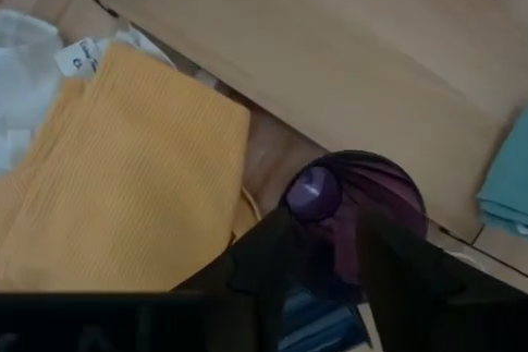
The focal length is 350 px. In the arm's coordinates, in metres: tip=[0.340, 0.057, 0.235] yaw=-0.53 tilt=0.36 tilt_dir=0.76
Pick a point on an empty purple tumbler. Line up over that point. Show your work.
Empty purple tumbler: at (363, 202)
Where the gripper would land: (280, 185)
Error right in the picture ≈ 0.037 m
Error up in the picture ≈ -0.002 m
Picture right, in the arm's axes = (cos(yaw), sin(yaw)) = (cos(-0.53), sin(-0.53)) = (0.863, -0.506)
Picture up, in the arm's axes = (-sin(yaw), cos(yaw)) = (0.506, 0.863)
Move = error right × picture right + error up × picture up = 0.037 × (0.863, -0.506) + (-0.002) × (0.506, 0.863) = (0.031, -0.020) m
Goal = tip + move = (0.340, 0.057) + (0.031, -0.020) = (0.371, 0.037) m
Distance to move = √(0.031² + (-0.020)²) = 0.037 m
Already lined up (within 0.02 m)? 0.037 ≥ 0.02, so no
